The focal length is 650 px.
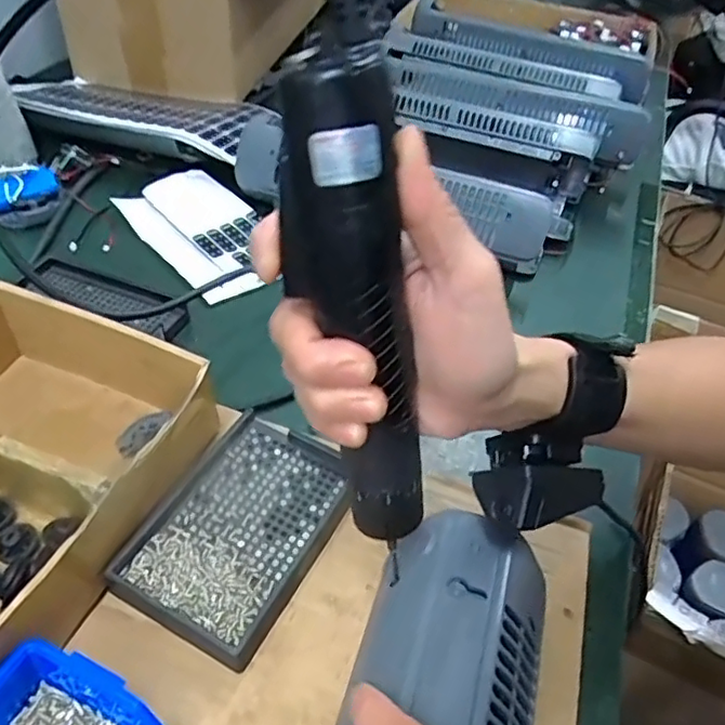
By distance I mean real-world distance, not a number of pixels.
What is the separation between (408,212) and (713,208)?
3.596 ft

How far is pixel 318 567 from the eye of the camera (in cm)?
38.1

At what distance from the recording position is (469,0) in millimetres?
1105

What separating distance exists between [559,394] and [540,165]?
0.416 metres

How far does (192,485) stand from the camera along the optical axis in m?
0.397

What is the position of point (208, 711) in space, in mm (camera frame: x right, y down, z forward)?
(-77, 174, 323)

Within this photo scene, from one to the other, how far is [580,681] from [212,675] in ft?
0.641

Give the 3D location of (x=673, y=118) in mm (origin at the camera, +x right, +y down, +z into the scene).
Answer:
(645, -506, 1342)

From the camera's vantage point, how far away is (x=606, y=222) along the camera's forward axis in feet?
2.222

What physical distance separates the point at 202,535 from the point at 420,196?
24.6 cm

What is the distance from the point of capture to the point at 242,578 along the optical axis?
35.8 cm

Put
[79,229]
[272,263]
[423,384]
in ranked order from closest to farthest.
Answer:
[272,263] < [423,384] < [79,229]

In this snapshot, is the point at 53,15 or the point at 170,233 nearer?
the point at 170,233

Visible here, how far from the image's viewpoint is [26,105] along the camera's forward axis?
0.658 meters

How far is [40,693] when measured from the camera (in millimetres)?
304

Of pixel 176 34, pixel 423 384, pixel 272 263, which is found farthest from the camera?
pixel 176 34

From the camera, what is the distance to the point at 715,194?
1365mm

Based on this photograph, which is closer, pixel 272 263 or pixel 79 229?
pixel 272 263

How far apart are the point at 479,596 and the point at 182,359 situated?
22.2cm

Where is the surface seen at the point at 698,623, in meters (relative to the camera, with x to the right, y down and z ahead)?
(0.292, 0.227, 0.563)

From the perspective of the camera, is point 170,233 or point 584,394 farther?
point 170,233

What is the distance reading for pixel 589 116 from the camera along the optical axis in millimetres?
697
